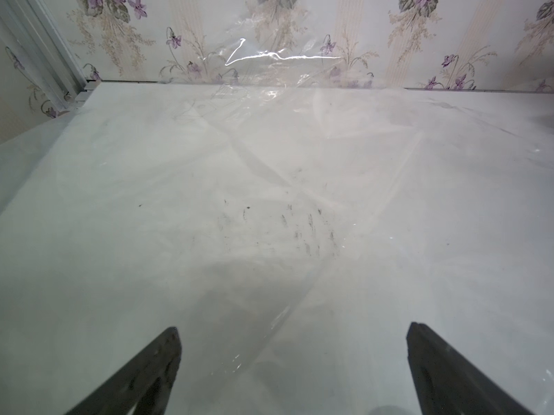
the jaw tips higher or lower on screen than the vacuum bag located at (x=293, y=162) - lower
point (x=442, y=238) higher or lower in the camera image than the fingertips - higher
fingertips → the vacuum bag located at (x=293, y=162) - 20 cm
